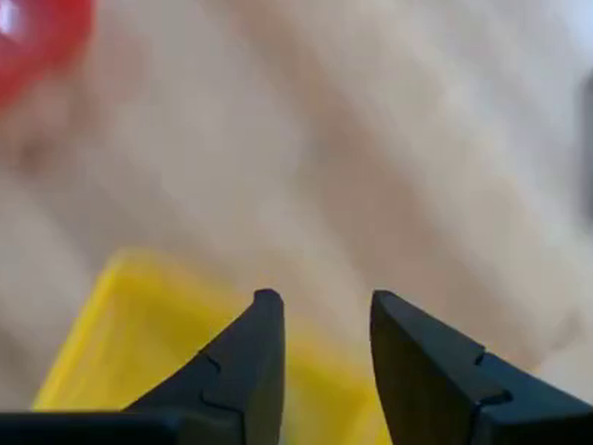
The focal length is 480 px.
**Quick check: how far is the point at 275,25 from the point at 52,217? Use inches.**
6.0 in

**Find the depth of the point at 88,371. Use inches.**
7.5 in

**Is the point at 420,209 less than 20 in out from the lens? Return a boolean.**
true

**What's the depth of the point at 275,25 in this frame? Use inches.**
10.1 in

